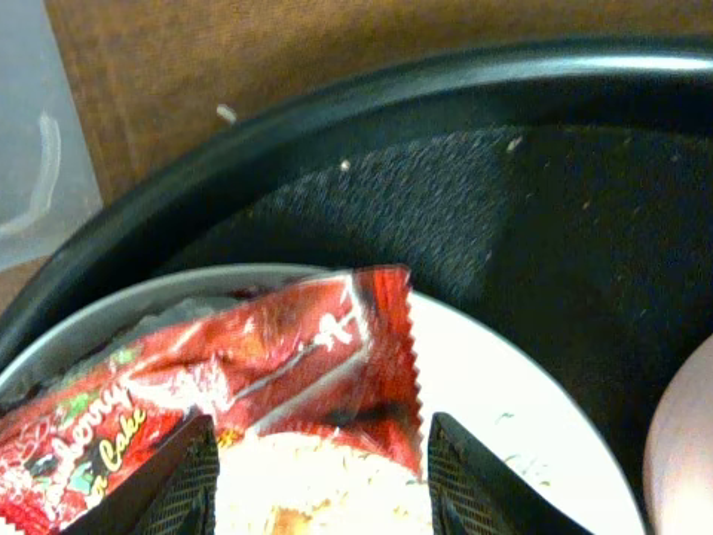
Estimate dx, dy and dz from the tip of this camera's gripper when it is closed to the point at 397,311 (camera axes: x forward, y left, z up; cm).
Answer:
(1.4, -1.6, 2.4)

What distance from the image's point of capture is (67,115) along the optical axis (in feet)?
0.426

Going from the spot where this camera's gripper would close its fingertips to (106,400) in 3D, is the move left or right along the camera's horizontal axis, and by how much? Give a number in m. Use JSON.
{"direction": "left", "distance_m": 0.050}

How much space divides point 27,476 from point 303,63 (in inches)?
4.85

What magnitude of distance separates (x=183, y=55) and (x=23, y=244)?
2.87 inches

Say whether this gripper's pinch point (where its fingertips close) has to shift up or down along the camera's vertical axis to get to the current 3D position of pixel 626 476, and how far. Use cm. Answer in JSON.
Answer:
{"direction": "down", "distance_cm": 2.5}

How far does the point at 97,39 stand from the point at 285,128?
0.068m

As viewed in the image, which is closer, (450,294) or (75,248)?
(75,248)

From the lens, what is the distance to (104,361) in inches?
4.12

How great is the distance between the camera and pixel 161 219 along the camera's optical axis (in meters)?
0.114

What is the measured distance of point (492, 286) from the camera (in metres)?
0.132

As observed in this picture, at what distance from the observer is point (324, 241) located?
130 mm

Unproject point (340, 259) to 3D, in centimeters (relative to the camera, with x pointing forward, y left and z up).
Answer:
(13.1, 0.4, 0.2)

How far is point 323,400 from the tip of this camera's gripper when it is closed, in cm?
1.6

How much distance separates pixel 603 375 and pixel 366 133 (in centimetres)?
9.2

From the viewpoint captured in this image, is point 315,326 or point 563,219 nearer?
point 315,326

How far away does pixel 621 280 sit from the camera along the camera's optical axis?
132 mm

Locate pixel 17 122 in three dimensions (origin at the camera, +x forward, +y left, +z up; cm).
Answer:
(13.1, 9.7, 4.1)

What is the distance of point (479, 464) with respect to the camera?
7.2cm

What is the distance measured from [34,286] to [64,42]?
0.228ft

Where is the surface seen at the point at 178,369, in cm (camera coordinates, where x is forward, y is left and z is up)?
(10.5, 4.0, -2.3)

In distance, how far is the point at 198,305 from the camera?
11.1cm

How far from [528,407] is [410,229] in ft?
0.180

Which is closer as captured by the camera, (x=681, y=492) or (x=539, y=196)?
(x=681, y=492)

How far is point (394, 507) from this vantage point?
13.1cm
